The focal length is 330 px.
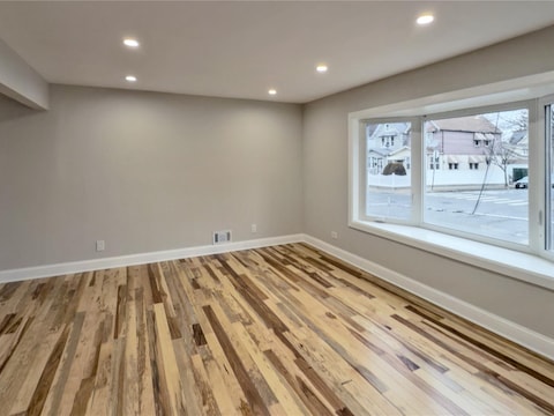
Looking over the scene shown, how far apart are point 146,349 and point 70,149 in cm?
314

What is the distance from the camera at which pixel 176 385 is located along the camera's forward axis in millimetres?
2214

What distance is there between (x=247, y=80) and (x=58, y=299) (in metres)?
3.26

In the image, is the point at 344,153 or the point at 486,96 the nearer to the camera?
the point at 486,96

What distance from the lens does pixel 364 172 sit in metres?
4.64

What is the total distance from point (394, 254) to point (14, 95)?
431cm

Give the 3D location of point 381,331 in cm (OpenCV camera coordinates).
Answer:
(91, 106, 275)

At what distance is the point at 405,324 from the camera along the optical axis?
9.35 ft

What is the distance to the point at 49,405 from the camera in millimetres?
2096

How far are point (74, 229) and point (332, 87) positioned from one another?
3956 mm

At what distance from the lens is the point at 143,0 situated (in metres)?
2.17

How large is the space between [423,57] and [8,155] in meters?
4.88

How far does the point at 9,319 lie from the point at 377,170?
175 inches

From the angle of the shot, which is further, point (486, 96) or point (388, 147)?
point (388, 147)

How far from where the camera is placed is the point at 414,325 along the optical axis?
2824 mm

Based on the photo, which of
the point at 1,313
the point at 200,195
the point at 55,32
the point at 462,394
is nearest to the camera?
the point at 462,394

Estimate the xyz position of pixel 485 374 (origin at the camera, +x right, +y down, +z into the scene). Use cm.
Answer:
(142, 114, 212)

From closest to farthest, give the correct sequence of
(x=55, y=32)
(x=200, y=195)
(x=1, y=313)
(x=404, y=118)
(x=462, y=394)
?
(x=462, y=394)
(x=55, y=32)
(x=1, y=313)
(x=404, y=118)
(x=200, y=195)

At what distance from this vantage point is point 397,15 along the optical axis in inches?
88.2

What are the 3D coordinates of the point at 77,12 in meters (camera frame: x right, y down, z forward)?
(-1.35, -1.34, 2.37)

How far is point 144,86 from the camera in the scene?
4477 millimetres

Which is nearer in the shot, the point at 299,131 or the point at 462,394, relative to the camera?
the point at 462,394

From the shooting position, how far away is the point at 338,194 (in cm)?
494
